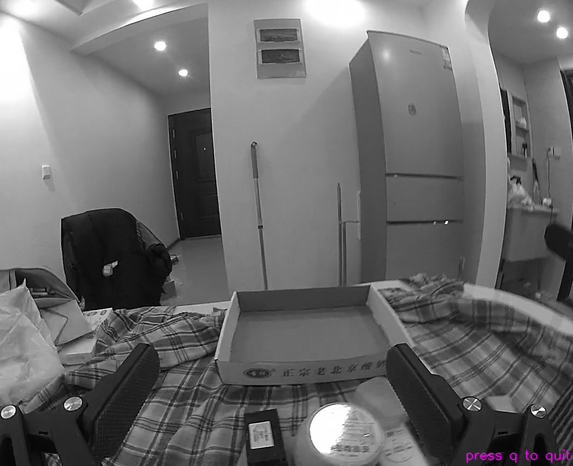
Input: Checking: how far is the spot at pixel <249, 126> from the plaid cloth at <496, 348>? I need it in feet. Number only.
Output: 5.6
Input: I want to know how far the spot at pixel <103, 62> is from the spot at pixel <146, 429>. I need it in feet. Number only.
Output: 10.6
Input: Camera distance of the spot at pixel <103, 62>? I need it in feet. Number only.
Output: 6.5
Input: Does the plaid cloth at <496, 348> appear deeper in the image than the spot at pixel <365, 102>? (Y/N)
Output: N
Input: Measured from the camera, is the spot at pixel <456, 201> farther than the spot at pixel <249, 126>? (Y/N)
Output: N
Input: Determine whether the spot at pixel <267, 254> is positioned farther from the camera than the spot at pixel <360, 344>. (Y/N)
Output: Y
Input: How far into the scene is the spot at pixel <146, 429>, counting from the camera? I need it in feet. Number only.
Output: 0.7
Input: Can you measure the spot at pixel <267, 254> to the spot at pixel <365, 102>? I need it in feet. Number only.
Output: 3.8
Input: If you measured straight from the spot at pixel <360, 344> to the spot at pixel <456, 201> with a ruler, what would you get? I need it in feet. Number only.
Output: 4.4
